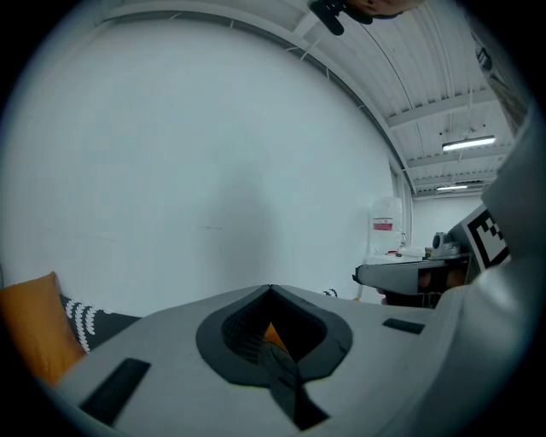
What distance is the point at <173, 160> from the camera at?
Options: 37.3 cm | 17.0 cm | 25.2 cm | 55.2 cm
37.3 cm
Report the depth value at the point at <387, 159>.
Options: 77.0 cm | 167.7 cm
167.7 cm
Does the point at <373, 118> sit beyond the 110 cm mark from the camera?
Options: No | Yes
Yes
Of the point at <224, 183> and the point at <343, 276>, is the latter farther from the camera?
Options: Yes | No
Yes
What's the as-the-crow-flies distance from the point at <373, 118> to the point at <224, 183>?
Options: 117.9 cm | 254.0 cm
254.0 cm
